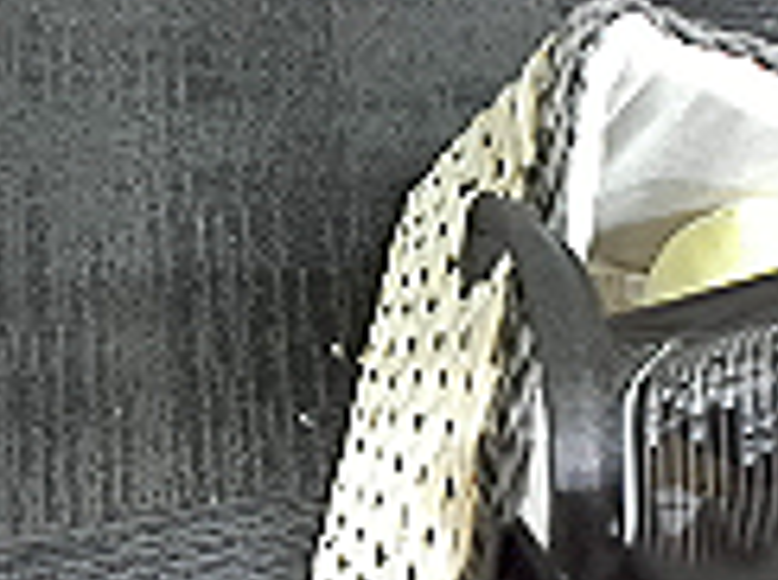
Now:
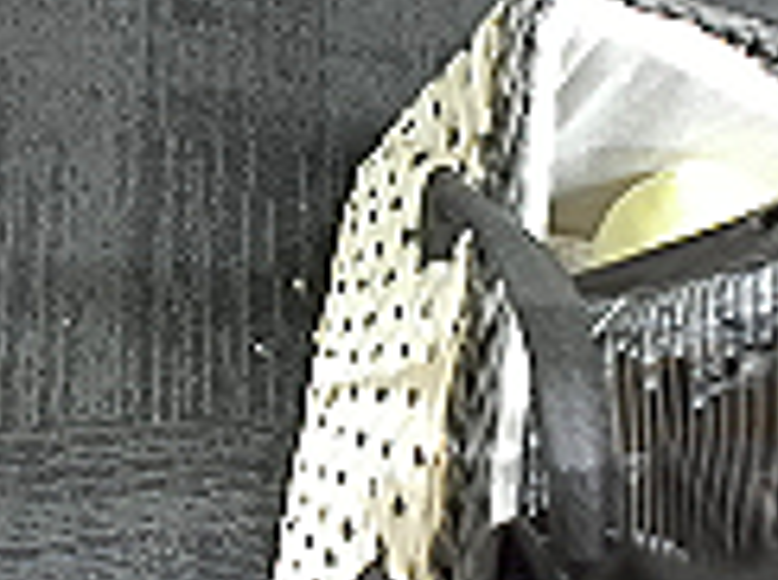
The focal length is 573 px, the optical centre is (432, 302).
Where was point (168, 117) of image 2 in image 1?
[195, 199]
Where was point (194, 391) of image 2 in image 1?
[245, 469]
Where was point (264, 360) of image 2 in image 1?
[309, 430]
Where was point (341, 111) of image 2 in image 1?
[361, 167]
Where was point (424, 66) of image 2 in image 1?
[443, 106]
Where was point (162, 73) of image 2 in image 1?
[184, 156]
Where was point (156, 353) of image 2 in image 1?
[206, 436]
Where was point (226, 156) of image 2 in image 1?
[254, 229]
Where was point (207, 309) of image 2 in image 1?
[250, 385]
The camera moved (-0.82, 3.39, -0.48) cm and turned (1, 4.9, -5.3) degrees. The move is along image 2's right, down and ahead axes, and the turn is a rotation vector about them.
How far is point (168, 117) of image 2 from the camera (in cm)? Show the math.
Match in image 1: (195, 199)
Lens distortion: small
Corrected for the turn = (195, 199) rotated by (-1, -4.9, 5.3) degrees = (147, 181)
Shift in y = 181 - 117 = 64 px
Pixels from centre = 181 - 302 = -121 px
Depth = (focal length * move down - pixels from centre * move ahead) / shift = (573 * 3.39 - (-121) * (-0.48)) / 64 = (1942.47 - 58.08) / 64 = 1884.39 / 64 = 29.4 cm
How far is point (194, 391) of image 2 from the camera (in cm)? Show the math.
Match in image 1: (245, 469)
Lens distortion: small
Corrected for the turn = (245, 469) rotated by (-1, -4.9, 5.3) degrees = (172, 465)
Shift in y = 465 - 391 = 74 px
Pixels from centre = 465 - 302 = 163 px
Depth = (focal length * move down - pixels from centre * move ahead) / shift = (573 * 3.39 - 163 * (-0.48)) / 74 = (1942.47 - (-78.24)) / 74 = 2020.71 / 74 = 27.3 cm
